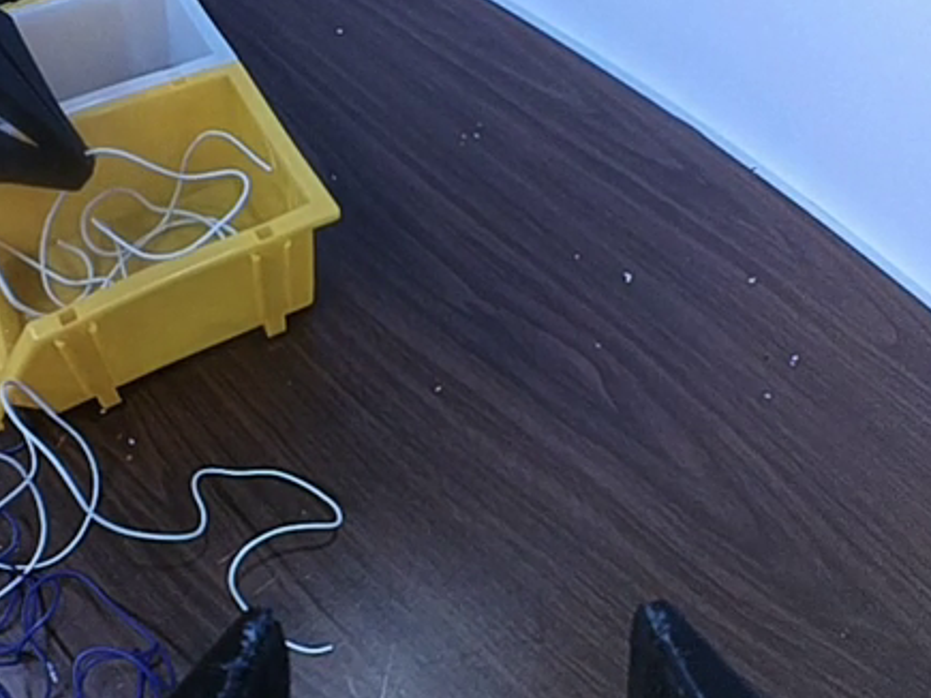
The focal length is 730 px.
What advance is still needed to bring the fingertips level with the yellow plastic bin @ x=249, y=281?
22.2 centimeters

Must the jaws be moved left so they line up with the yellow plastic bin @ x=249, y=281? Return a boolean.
true

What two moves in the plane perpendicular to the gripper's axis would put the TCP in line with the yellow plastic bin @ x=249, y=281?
9.0 centimeters left, then 5.0 centimeters down

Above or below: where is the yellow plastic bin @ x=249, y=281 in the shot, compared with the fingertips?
above

